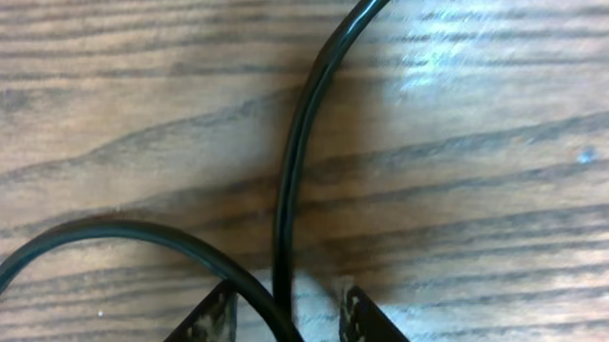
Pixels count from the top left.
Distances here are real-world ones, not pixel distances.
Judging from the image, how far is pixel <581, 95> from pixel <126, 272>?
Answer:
Roughly 12.3 cm in a straight line.
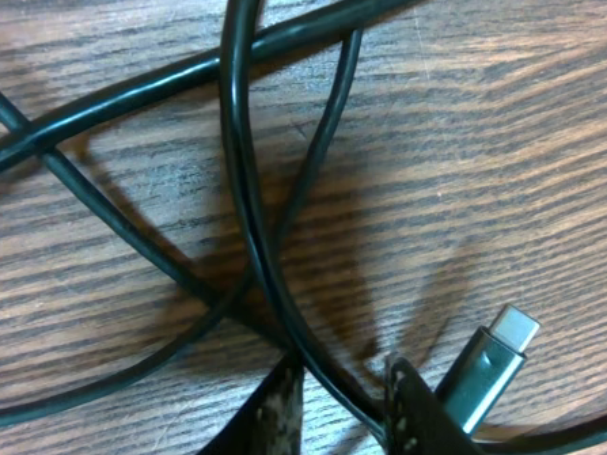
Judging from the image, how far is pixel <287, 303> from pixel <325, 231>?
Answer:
Roughly 1.8 cm in a straight line.
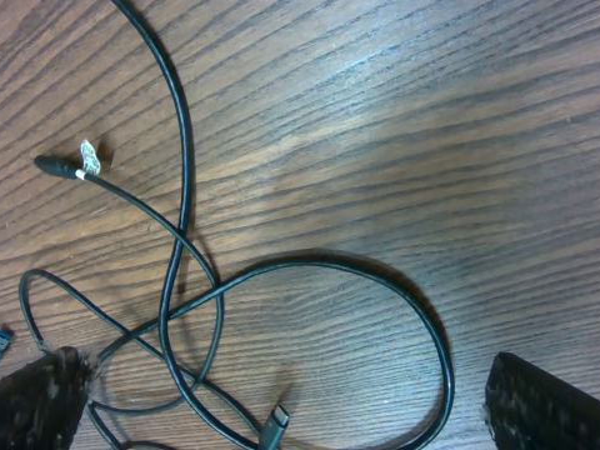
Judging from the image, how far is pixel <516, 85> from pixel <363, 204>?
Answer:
Roughly 7.5 cm in a straight line.
